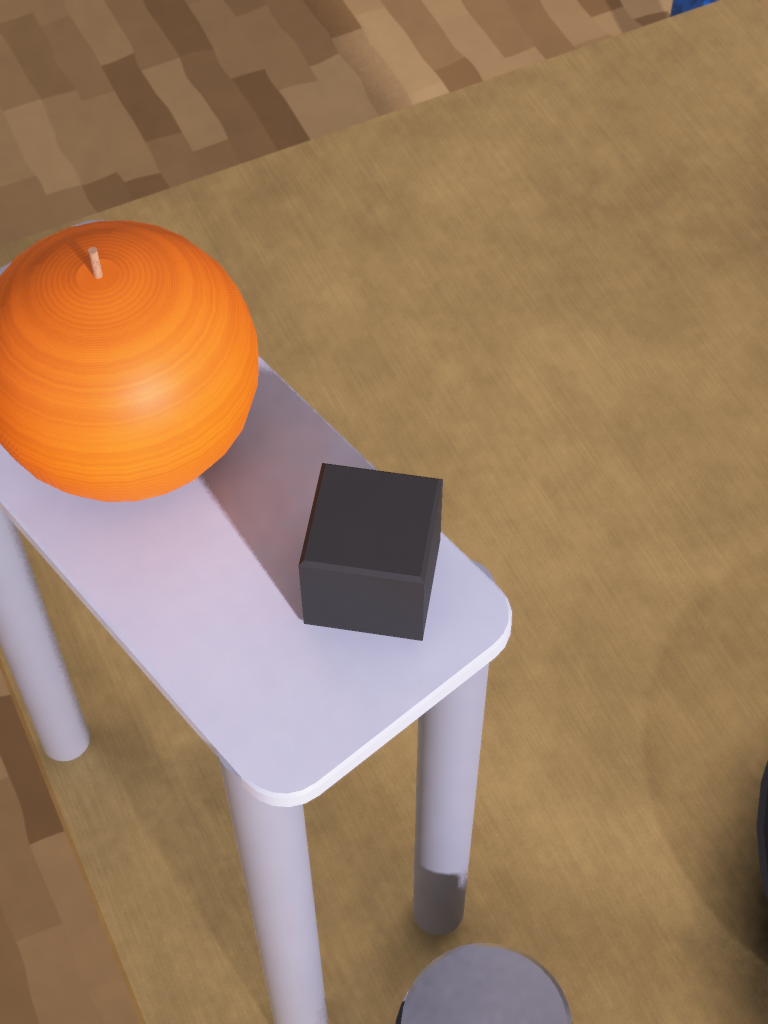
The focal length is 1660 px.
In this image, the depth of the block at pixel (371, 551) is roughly 0.460 m.
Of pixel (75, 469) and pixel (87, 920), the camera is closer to pixel (75, 469).
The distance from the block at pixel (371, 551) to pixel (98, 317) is 0.098 m.
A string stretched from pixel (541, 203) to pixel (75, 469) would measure 0.544 m.
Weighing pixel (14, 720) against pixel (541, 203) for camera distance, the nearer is pixel (541, 203).
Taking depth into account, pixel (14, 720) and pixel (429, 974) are 1.109 m apart.
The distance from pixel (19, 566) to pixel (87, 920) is 0.982 m.
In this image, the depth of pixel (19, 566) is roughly 0.633 m.
